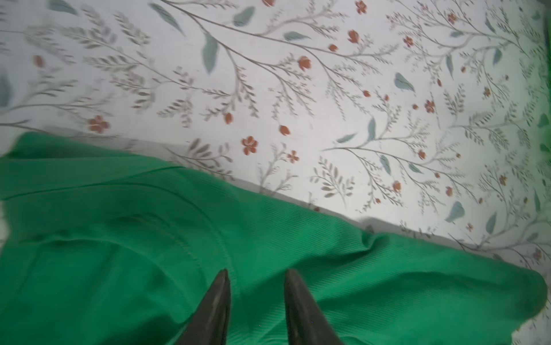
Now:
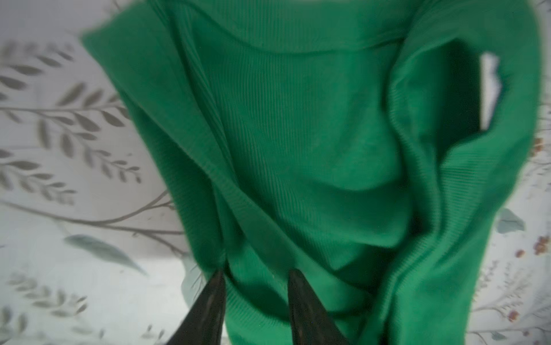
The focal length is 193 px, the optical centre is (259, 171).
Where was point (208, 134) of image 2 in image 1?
out of view
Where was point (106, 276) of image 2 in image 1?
[164, 28]
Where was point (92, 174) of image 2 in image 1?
out of view
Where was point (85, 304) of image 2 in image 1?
[149, 40]
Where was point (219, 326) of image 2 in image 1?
on the gripper
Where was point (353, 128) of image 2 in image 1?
out of view
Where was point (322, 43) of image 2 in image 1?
out of view
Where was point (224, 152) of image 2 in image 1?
out of view
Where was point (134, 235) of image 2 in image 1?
[184, 12]
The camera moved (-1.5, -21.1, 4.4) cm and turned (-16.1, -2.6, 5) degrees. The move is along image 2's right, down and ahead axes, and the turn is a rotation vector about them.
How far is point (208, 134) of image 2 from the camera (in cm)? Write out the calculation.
Same point in image 1: out of view, so can't triangulate
Depth ≈ 8.8 cm
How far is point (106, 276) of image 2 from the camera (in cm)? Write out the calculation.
Same point in image 1: (164, 28)
Lens distortion: small, but non-square pixels can throw off triangulation
Depth ≈ 9.8 cm
